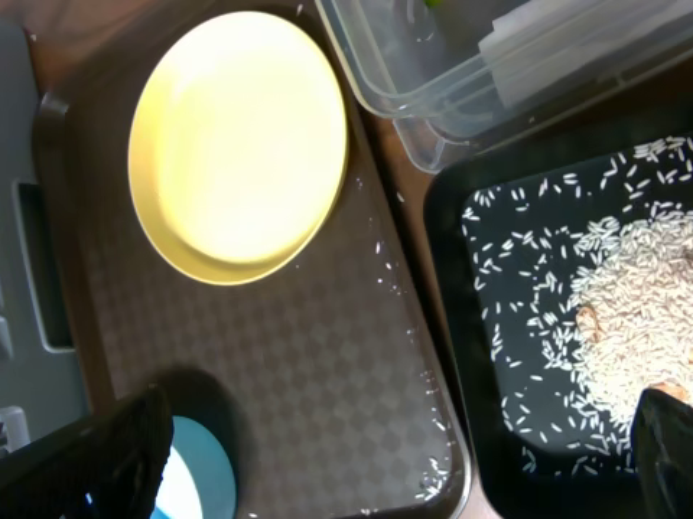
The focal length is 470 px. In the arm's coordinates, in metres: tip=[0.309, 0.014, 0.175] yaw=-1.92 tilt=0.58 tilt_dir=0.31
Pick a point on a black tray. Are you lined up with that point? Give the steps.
Black tray: at (539, 495)
Where the gripper would land: (519, 327)
Gap right in the image ≈ 0.011 m
Gap up in the image ≈ -0.090 m
Image right, in the arm's axes = (cos(yaw), sin(yaw)) = (cos(-1.92), sin(-1.92)) = (-0.342, -0.940)
Image up, in the arm's axes = (-sin(yaw), cos(yaw)) = (0.940, -0.342)
Move = gap right × image right + gap up × image up = 0.011 × (-0.342, -0.940) + (-0.090) × (0.940, -0.342) = (-0.088, 0.020) m
Target = tip + move = (0.309, 0.014) + (-0.088, 0.020) = (0.221, 0.034) m
Distance to move = √((-0.088)² + 0.020²) = 0.090 m
Lined up (within 0.02 m)? 0.090 ≥ 0.02, so no
